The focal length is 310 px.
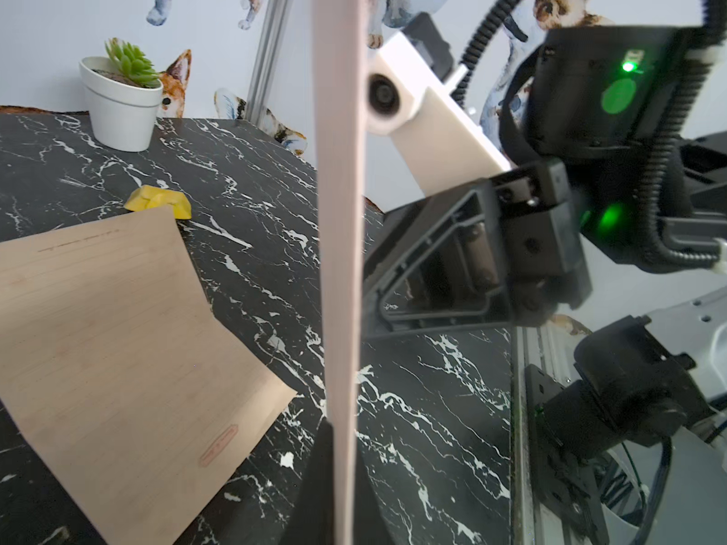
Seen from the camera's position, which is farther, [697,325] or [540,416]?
[540,416]

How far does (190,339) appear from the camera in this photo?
0.250 m

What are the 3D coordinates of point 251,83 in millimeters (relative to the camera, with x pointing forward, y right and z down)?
(683, -262, -413)

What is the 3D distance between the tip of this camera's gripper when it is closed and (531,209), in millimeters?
116

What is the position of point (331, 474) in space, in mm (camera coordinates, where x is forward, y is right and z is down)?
(72, -8, 45)

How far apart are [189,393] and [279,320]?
0.109 metres

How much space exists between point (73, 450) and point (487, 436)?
350 mm

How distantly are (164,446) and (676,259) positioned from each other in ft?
1.048

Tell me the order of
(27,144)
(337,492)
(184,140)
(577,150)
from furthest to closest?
1. (184,140)
2. (27,144)
3. (577,150)
4. (337,492)

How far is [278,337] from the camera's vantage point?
29.7 cm

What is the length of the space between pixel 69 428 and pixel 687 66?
37.1 cm

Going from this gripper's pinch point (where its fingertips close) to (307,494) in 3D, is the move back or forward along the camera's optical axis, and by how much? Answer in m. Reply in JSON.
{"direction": "back", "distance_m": 0.029}

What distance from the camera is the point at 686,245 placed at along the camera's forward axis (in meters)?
0.179

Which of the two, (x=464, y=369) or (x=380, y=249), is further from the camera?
(x=464, y=369)

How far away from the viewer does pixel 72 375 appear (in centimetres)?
18.1

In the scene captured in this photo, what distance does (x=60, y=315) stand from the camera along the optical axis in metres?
0.179

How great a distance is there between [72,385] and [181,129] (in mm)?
472

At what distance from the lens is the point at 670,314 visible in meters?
0.312

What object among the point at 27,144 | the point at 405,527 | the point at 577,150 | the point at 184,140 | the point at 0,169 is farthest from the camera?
the point at 184,140

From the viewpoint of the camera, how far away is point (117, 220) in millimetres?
211

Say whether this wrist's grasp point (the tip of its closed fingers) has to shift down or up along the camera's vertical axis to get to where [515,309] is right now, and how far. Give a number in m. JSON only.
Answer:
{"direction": "up", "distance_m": 0.033}

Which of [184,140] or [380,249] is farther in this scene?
[184,140]

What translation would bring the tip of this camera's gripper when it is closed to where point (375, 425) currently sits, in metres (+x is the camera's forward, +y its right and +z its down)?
(0.185, 0.018, 0.081)

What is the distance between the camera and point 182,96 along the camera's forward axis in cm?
55.8

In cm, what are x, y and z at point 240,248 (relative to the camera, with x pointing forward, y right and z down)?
(36.3, -15.2, -2.8)

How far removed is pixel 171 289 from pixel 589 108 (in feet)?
0.985

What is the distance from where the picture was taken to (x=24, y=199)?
10.50 inches
